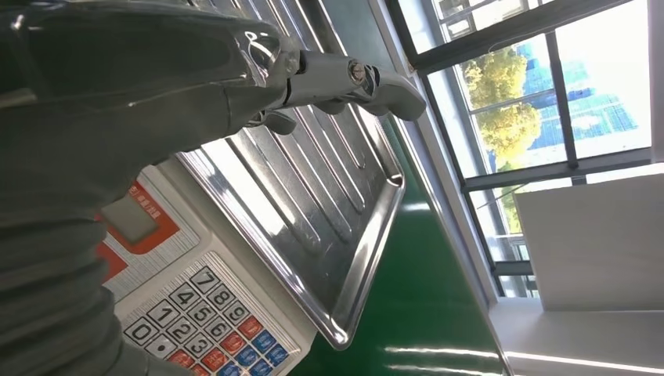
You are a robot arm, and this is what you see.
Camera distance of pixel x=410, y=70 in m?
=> 2.18
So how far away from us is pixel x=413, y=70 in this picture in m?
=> 2.19
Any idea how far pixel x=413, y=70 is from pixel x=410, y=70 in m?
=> 0.02
